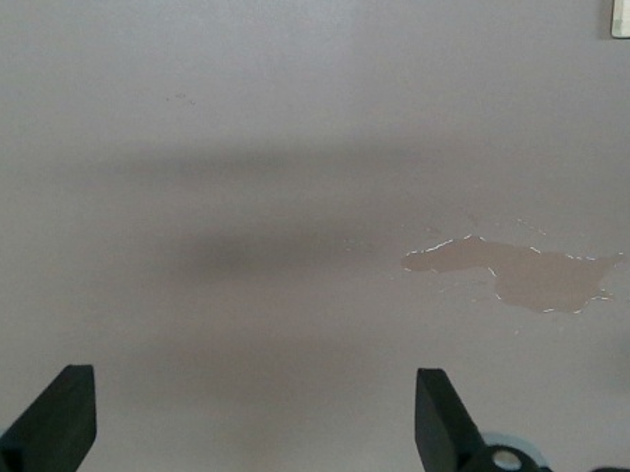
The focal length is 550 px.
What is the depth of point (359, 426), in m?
0.607
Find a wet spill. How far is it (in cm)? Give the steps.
Location: (545, 281)
Edges: (403, 261), (600, 285)
Size in the image = √((600 − 403)² + (285 − 261)²) = 198 px
Physical size ≈ 21.9 cm
Depth = focal length × physical size / size in the image = 550 × 21.9 / 198 = 60.8 cm
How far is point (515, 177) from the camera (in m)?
0.550
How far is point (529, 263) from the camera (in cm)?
57.2
